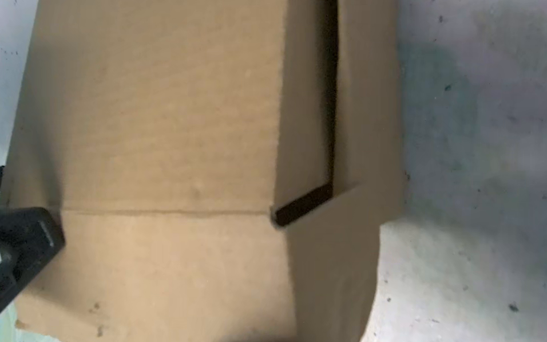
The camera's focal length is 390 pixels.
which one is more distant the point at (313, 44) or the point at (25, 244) The point at (25, 244)
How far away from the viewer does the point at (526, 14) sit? Roughly 0.126 meters
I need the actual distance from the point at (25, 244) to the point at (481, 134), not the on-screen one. Roughly 0.154 meters
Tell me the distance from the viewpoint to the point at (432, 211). Roughly 0.142 meters
